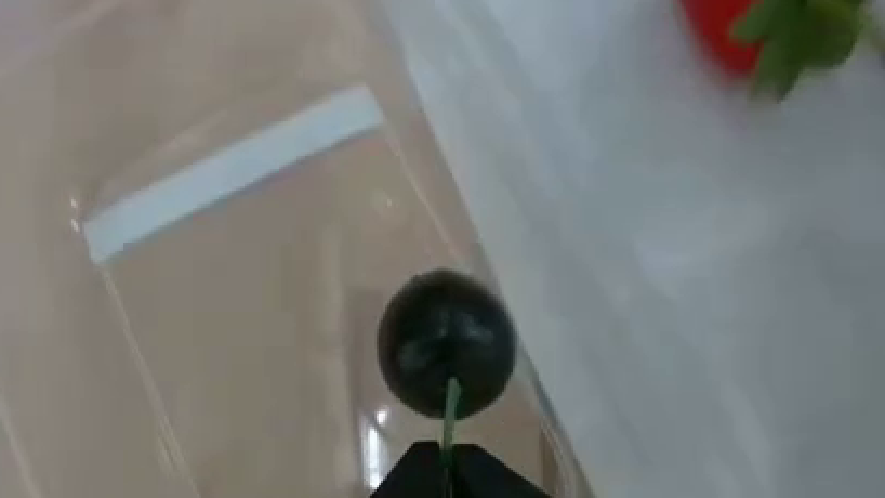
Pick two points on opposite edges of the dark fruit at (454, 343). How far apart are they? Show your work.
True size ≈ 2.2 cm
Edges: (379, 343), (513, 343)
Apparent size = 513 - 379 = 134 px
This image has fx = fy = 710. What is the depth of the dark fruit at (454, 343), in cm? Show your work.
Depth = focal length × true size / apparent size = 710 × 2.2 / 134 = 11.7 cm
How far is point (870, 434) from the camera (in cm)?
14.4
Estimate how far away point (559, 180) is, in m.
0.16
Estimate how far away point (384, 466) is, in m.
0.16
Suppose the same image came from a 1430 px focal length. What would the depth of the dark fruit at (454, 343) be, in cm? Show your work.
Depth = focal length × true size / apparent size = 1430 × 2.2 / 134 = 23.5 cm
